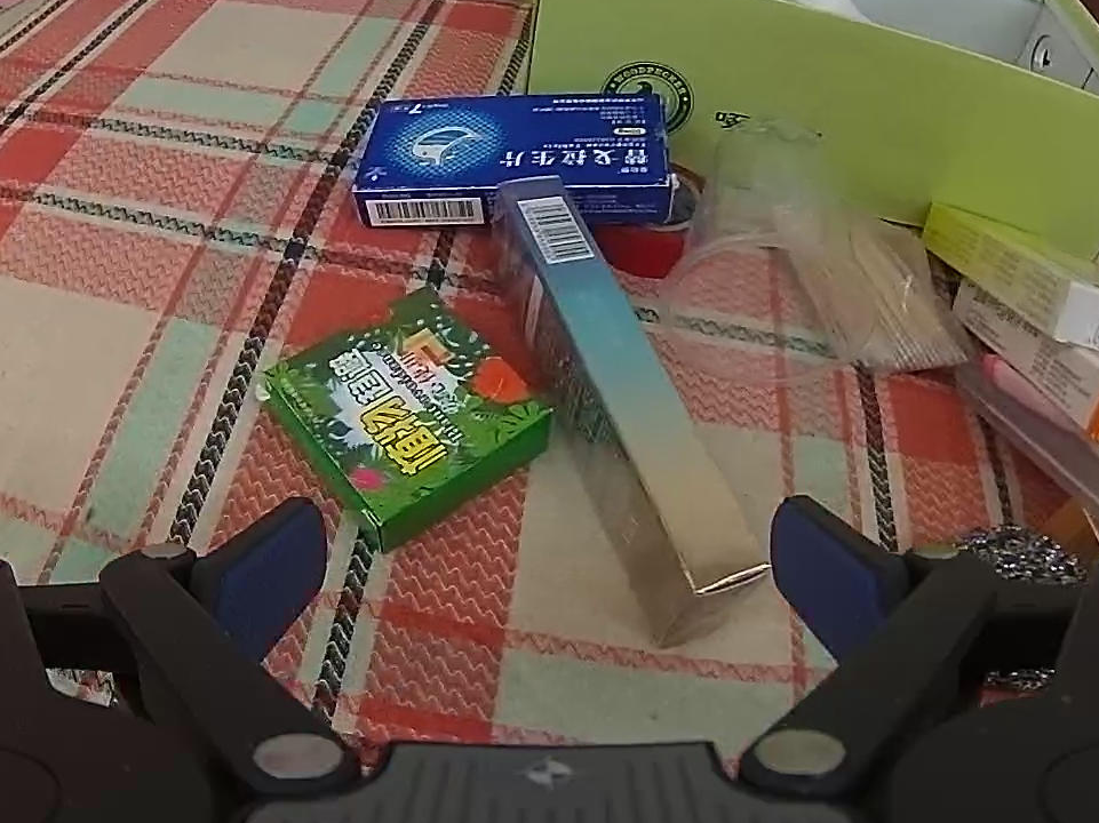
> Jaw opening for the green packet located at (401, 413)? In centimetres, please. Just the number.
6.2
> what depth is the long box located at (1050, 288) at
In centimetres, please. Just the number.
23.7
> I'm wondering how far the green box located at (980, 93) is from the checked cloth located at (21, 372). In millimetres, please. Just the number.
359
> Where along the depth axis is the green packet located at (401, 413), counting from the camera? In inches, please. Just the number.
9.1
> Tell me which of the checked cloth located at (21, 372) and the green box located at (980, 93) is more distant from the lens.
green box
